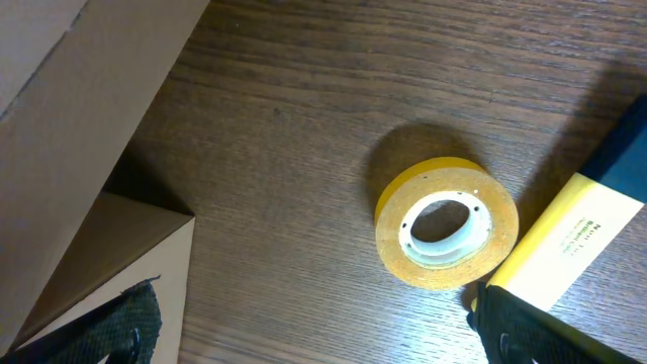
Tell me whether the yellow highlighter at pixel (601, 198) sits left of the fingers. No.
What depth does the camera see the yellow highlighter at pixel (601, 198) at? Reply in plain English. Roughly 12.2cm.
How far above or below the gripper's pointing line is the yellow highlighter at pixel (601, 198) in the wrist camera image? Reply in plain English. Go 1.4cm up.
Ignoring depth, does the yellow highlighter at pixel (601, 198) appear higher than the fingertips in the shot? Yes.
